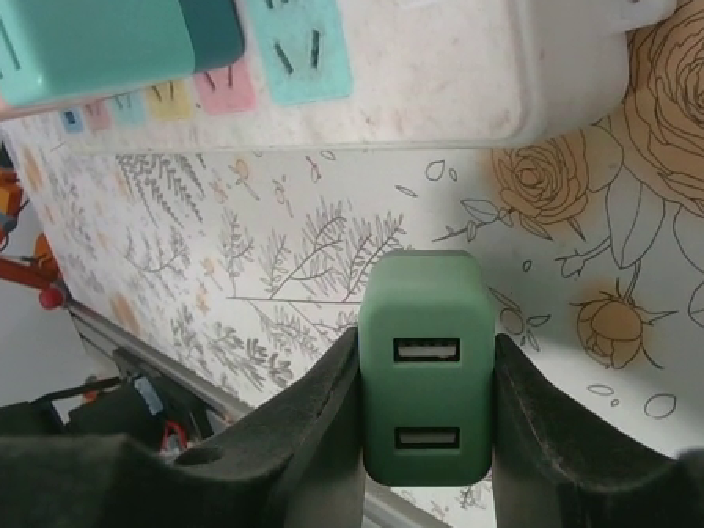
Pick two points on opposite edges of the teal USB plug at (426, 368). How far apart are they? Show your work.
Actual size ≈ 2.5 cm
Opposite edges: (360, 368), (492, 368)
Size in pixels = 492 − 360 = 132 px
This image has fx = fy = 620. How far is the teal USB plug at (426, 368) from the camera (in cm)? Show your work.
Depth = focal length × actual size / size in pixels = 620 × 2.5 / 132 = 11.7 cm
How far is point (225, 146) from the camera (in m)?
0.176
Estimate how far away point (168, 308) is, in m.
0.403
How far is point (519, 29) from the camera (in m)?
0.090
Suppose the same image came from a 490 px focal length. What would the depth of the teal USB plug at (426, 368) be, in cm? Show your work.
Depth = focal length × actual size / size in pixels = 490 × 2.5 / 132 = 9.3 cm
